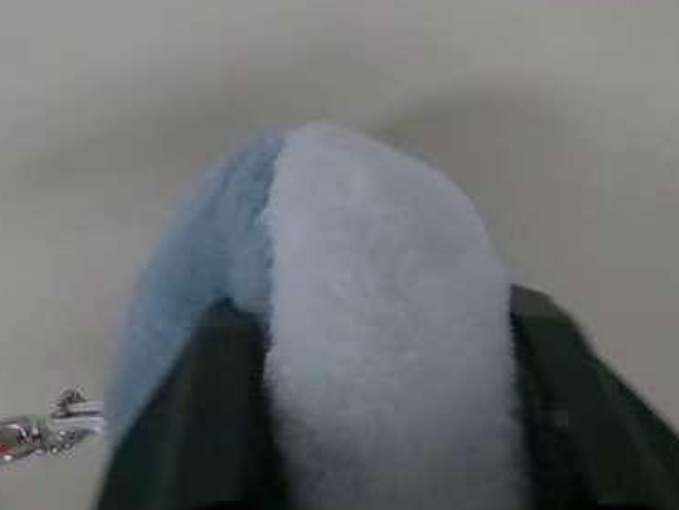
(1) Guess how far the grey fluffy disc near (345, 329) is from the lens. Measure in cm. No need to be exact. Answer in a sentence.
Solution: Looking through the camera, the grey fluffy disc near (345, 329) is about 7 cm away.
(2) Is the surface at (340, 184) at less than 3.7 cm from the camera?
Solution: No
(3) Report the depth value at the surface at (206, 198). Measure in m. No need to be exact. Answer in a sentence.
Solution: The surface at (206, 198) appears at a camera distance of 0.10 m.
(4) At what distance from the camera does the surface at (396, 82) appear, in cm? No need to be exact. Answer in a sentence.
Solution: The distance between the lens and the surface at (396, 82) is 12 cm.
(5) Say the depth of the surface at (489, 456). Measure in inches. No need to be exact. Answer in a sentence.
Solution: The depth of the surface at (489, 456) is 3 in.
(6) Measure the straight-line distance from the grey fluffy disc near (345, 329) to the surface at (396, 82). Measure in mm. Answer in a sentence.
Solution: The direct distance between the grey fluffy disc near (345, 329) and the surface at (396, 82) works out to 67 mm.
